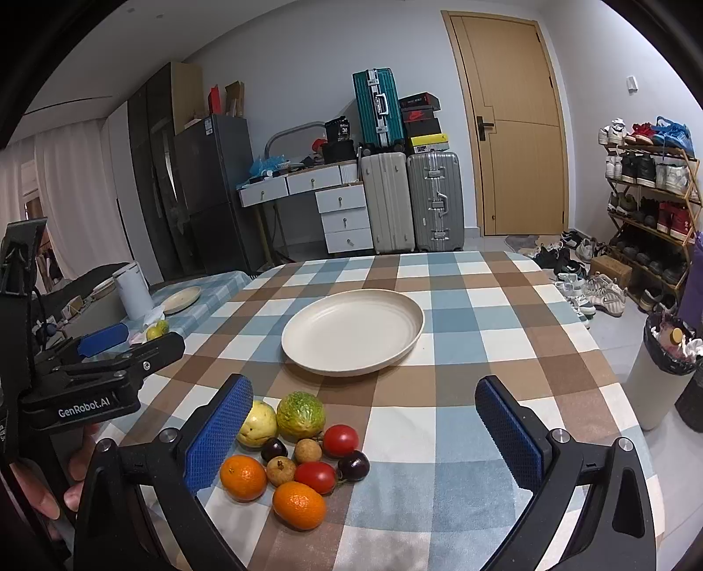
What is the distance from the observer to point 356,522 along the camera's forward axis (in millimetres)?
157

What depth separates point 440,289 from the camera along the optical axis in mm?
469

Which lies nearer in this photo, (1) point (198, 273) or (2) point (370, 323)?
(2) point (370, 323)

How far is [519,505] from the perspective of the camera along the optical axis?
0.454 feet

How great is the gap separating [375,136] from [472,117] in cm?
91.3

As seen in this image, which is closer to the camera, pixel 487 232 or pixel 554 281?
pixel 554 281

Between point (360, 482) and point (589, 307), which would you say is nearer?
point (360, 482)

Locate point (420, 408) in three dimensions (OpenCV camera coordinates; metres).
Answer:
(0.056, 0.104, 0.252)

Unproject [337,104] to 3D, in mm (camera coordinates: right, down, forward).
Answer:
(-219, -1666, 1793)

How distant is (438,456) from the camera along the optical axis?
20.1 centimetres

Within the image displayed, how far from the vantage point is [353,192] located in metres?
1.73

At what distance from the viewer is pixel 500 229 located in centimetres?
212.8

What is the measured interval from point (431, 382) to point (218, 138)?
2.26 meters

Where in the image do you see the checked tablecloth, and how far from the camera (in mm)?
[439, 439], 216 mm

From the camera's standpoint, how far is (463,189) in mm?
2019

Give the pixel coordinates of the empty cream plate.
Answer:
[413,327]

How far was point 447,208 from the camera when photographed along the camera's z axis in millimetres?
1647

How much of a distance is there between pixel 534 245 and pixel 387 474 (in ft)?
7.37

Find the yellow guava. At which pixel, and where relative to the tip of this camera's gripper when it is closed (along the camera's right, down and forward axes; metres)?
[259,424], offset (-0.094, 0.071, 0.083)

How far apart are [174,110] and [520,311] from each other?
2869 mm
